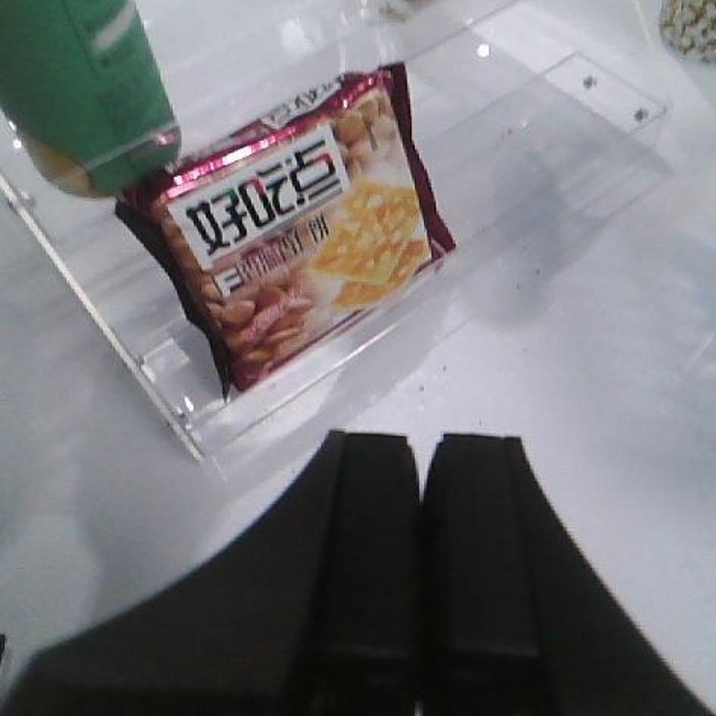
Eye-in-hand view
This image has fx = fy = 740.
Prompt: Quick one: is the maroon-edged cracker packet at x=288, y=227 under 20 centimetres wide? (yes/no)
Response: Yes

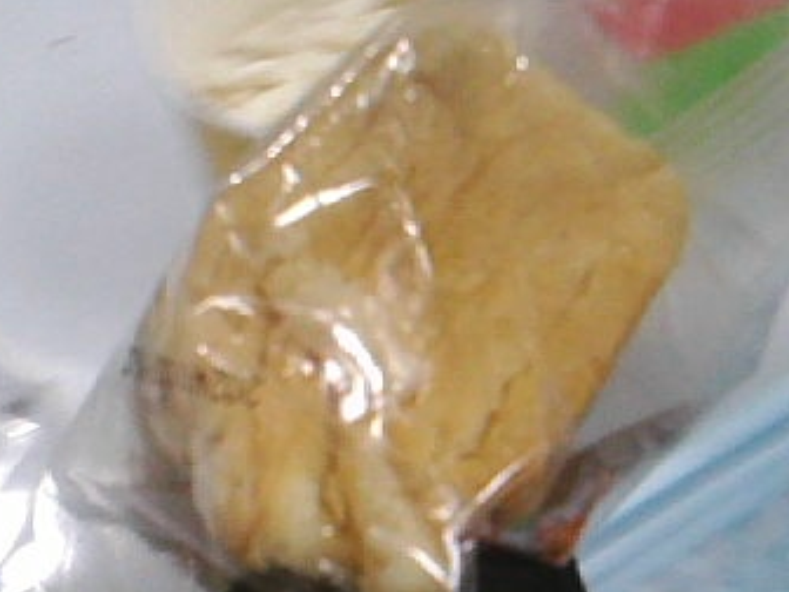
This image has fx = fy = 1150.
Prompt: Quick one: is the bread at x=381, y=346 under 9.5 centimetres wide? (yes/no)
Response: Yes

